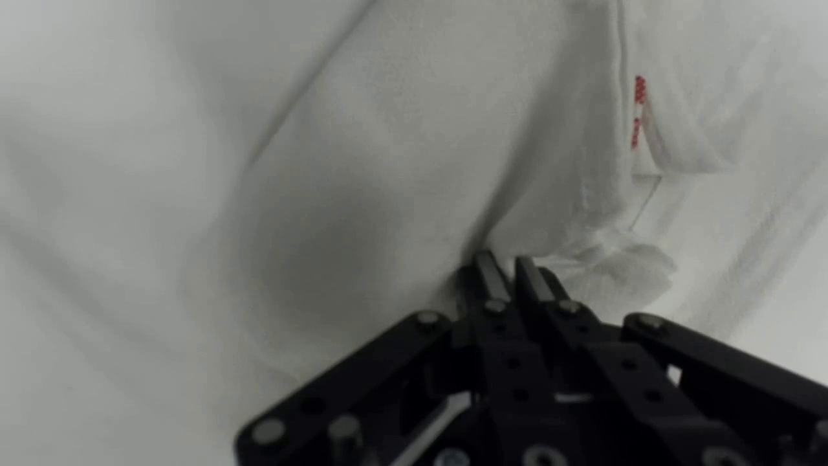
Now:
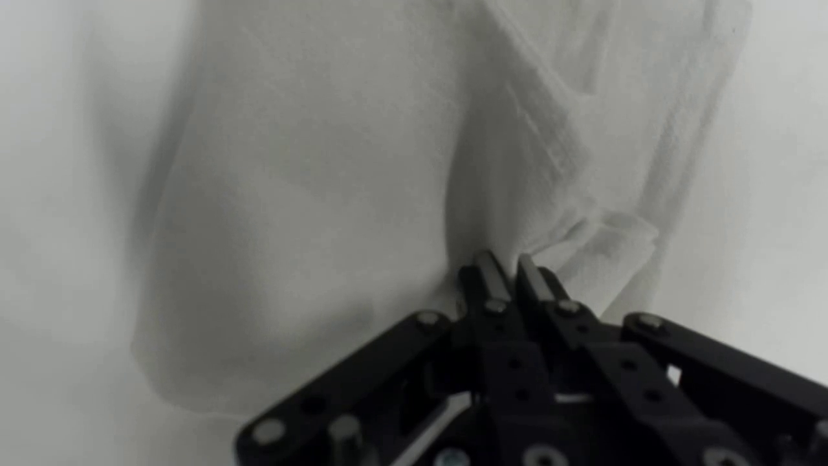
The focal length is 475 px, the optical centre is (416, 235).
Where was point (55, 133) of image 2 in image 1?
out of view
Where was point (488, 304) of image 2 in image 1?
on the gripper
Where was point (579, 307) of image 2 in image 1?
on the gripper
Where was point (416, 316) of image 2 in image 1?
on the gripper
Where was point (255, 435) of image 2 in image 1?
on the gripper
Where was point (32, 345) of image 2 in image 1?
out of view
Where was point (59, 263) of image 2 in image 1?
out of view
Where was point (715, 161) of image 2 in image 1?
hidden
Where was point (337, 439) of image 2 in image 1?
on the gripper
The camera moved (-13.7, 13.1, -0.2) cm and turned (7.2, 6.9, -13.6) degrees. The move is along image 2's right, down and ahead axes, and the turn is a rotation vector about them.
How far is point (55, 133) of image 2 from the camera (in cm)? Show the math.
In image 1: out of view, so can't triangulate
Depth by eye ≈ 14.4 cm
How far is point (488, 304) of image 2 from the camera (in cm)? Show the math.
In image 1: it moves with the camera, so can't triangulate
Depth by eye ≈ 13.1 cm
